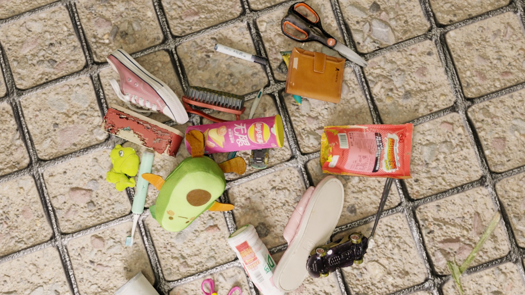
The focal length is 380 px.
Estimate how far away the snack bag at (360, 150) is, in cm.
85.0
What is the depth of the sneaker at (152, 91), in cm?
84.6
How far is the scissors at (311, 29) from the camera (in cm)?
87.9
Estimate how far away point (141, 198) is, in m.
0.863
